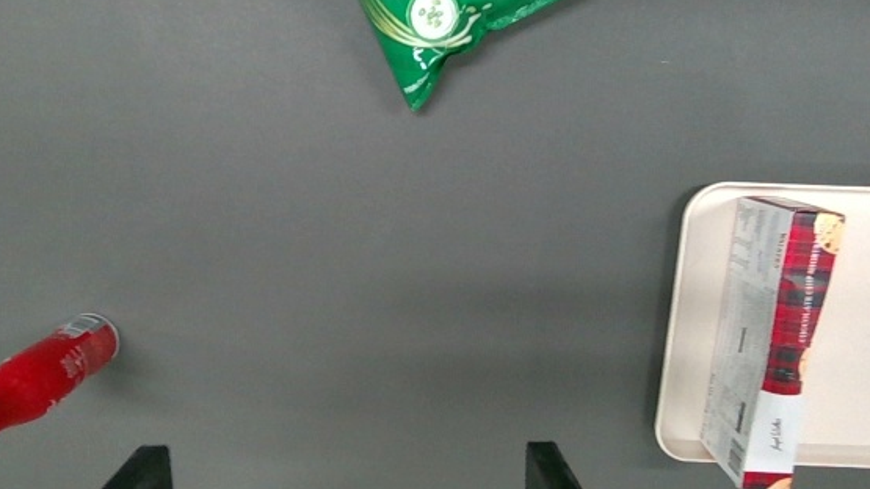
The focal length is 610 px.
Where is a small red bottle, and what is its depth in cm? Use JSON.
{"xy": [24, 384], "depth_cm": 43.6}
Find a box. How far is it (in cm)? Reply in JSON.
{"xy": [770, 339], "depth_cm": 47.4}
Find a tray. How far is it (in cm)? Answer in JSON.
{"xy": [676, 339], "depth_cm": 55.6}
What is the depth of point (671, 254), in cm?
54.2
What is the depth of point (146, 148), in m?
0.529
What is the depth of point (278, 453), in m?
0.590
